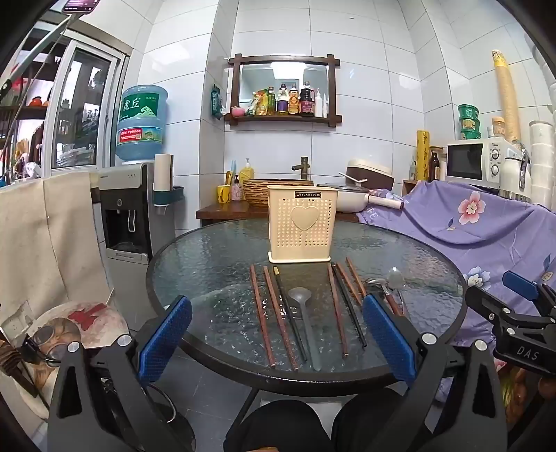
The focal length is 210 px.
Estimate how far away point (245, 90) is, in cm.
124.0
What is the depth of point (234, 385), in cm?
78.3
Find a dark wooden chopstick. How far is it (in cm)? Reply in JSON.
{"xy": [330, 275], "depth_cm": 37.7}
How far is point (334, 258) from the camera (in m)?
0.477
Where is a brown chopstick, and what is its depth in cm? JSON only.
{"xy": [252, 269], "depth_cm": 40.6}
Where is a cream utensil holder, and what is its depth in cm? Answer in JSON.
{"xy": [302, 214], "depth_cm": 41.7}
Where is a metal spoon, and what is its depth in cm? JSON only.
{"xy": [300, 294], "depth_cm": 32.1}
